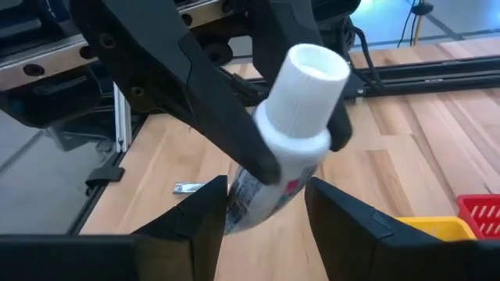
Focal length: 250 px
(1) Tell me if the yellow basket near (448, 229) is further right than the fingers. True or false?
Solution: True
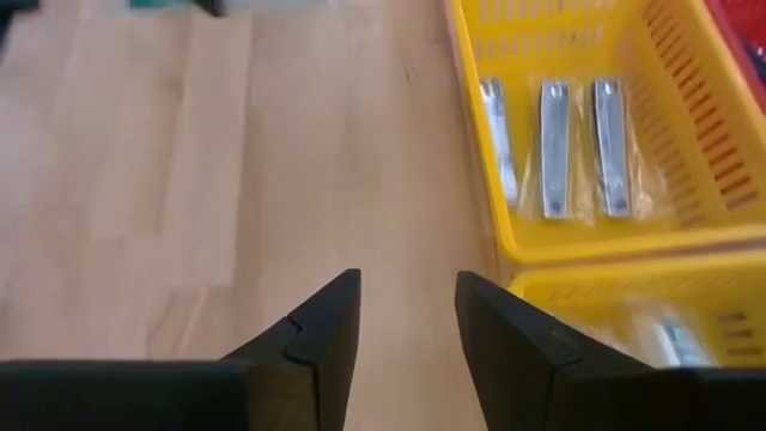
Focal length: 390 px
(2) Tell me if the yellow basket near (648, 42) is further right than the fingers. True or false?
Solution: True
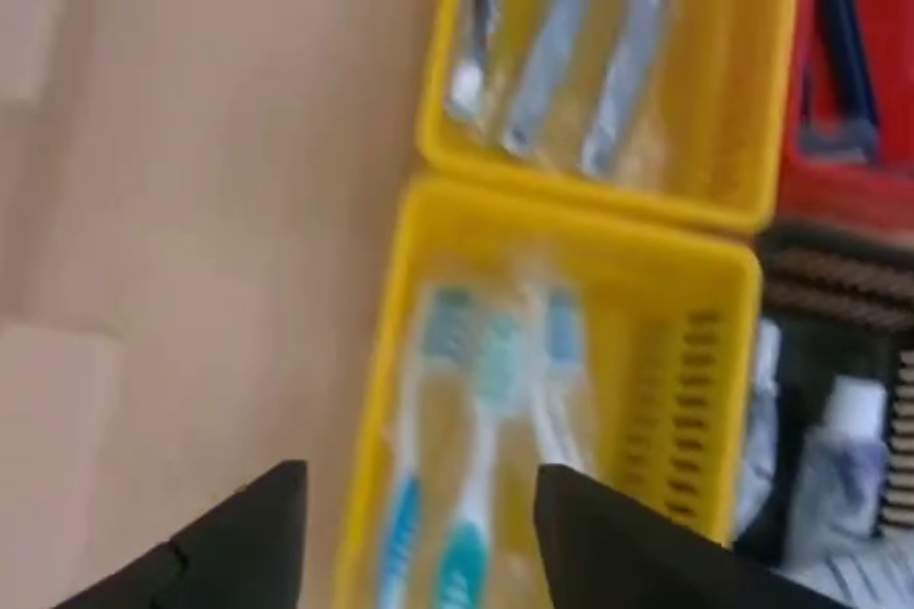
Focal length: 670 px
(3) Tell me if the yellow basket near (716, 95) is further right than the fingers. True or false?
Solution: True
